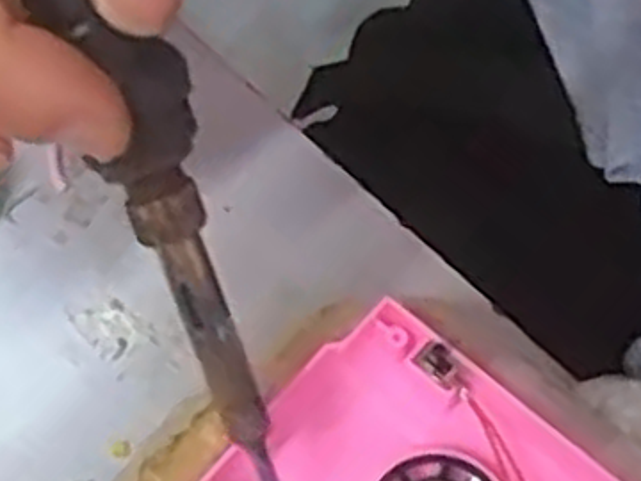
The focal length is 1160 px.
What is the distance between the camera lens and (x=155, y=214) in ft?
0.632

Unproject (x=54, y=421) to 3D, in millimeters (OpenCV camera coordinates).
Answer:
(-65, 44, 281)

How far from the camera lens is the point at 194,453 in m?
0.233

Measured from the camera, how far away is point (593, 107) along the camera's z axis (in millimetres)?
352

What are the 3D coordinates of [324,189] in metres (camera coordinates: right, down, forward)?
(0.001, -0.013, 0.308)

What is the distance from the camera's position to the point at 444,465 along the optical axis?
23.5cm

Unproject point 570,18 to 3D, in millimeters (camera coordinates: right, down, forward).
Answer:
(78, -69, 368)

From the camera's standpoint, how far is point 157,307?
0.293 meters

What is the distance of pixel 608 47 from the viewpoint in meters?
0.352

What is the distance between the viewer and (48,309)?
293 millimetres

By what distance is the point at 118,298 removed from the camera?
29.3cm

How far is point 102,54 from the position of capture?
18.2cm
